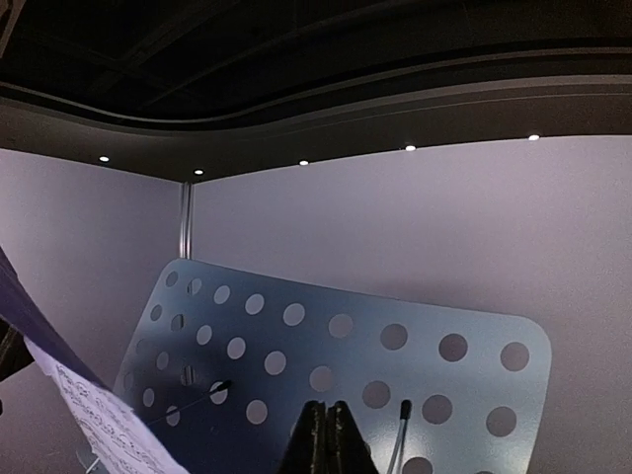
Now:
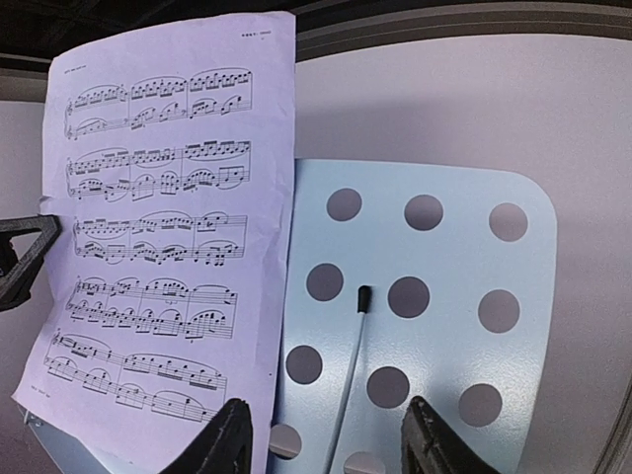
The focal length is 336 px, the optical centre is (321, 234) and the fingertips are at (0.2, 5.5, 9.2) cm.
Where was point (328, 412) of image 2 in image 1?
out of view
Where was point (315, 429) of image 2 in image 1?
out of view
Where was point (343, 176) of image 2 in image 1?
[393, 313]
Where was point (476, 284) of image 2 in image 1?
[486, 403]
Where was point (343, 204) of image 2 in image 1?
[393, 337]
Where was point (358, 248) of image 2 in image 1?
[403, 371]
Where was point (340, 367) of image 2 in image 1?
[384, 456]
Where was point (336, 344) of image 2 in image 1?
[382, 439]
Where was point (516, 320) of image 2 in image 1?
[513, 428]
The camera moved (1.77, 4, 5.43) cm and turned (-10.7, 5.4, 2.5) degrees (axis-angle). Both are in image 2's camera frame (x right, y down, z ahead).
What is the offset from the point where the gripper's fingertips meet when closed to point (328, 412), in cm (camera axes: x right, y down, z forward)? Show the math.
Match in image 1: out of view, so can't triangulate
Estimated depth ≈ 13.9 cm
Right of the camera ≈ 0.3 cm
Down from the camera ≈ 8.1 cm
From the fingertips = (right, down, depth) - fingertips = (0.3, 8.1, 13.9) - (0.2, 5.5, 9.2) = (0.1, 2.6, 4.7) cm
Between the fingers? no
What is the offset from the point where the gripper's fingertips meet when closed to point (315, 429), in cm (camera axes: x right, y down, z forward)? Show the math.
Match in image 1: out of view, so can't triangulate
Estimated depth ≈ 13.9 cm
Right of the camera ≈ -0.3 cm
Down from the camera ≈ 9.1 cm
From the fingertips = (right, down, depth) - fingertips = (-0.3, 9.1, 13.9) - (0.2, 5.5, 9.2) = (-0.5, 3.6, 4.7) cm
Between the fingers? no
